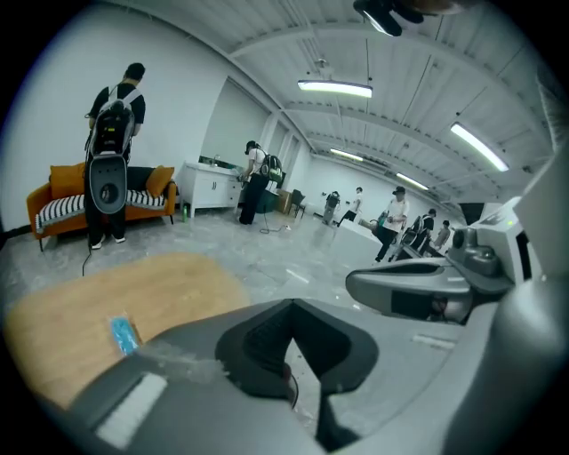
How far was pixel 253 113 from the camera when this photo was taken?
2.338 m

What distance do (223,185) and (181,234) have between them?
1096 millimetres

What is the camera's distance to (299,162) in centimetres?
452.2

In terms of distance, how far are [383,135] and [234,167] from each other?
3.607 metres

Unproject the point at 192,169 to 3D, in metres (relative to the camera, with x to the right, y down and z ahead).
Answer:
(-1.400, -0.924, 1.585)

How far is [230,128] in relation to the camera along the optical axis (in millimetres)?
2112

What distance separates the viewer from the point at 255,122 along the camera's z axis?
251.7 cm

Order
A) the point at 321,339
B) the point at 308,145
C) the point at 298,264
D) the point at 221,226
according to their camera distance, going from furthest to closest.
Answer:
the point at 308,145 → the point at 221,226 → the point at 298,264 → the point at 321,339

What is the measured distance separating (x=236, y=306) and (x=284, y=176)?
4733 millimetres

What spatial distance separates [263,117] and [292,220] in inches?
106.91

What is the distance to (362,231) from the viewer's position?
86.52 inches

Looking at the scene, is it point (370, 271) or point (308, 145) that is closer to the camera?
point (370, 271)

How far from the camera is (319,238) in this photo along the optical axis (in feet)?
9.509

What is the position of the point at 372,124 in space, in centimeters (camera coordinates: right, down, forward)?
(165.1, -215.8, 198.5)

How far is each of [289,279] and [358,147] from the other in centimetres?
432.6

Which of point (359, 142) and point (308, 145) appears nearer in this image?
point (359, 142)

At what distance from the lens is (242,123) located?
2.268m

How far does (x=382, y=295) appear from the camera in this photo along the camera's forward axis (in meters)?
0.093

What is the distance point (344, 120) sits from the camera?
2.530m

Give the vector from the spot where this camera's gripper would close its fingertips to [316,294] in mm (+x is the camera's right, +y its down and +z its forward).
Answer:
(246, 542, 1115)

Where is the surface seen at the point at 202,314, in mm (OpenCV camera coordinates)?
(-264, 244, 328)

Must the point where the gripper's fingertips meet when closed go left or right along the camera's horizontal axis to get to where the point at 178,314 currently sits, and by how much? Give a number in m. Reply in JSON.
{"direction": "left", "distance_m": 0.334}

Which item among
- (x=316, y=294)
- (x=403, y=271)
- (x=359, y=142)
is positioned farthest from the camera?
(x=359, y=142)

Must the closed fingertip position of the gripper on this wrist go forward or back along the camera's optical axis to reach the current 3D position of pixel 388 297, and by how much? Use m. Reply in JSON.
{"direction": "back", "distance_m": 0.021}

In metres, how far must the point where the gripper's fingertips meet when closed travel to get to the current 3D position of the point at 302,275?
1.414

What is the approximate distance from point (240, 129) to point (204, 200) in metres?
1.752
